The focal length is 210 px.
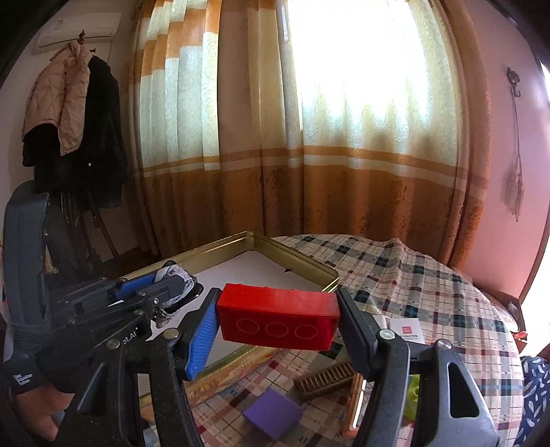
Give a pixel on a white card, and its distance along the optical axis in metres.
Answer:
[407, 328], 0.187 metres

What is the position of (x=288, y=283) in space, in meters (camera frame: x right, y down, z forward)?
(0.015, 0.068, 0.306)

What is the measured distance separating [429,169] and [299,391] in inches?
25.82

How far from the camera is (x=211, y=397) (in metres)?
0.153

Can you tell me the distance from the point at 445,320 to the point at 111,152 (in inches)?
55.80

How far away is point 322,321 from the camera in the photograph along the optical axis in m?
0.096

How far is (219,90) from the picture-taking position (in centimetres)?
61.4

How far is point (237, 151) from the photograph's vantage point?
2.298ft

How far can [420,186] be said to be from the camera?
0.531m

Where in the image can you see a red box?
[278,316]

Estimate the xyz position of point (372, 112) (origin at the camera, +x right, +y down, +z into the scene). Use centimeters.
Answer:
(29.3, -38.6, 52.3)

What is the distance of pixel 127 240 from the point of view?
1.468 meters

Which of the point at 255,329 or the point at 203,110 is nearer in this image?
the point at 255,329

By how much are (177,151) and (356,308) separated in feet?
3.754

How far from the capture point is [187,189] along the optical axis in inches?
39.47

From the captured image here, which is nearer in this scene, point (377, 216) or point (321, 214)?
point (377, 216)

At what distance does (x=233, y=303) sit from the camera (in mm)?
102

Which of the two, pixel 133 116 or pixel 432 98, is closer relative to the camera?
pixel 432 98

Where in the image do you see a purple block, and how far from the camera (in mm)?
[271,414], 127 mm

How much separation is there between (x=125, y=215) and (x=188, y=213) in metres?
0.854

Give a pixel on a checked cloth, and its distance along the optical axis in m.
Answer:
(429, 292), 0.260 m
